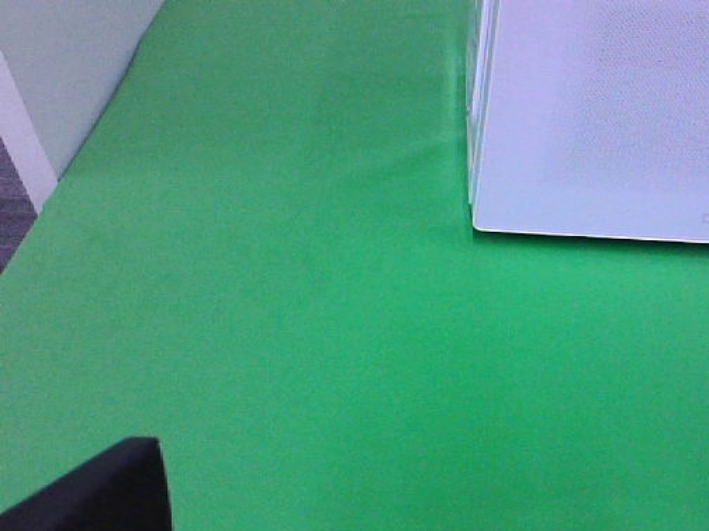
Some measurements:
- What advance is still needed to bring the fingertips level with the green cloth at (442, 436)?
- approx. 26 cm
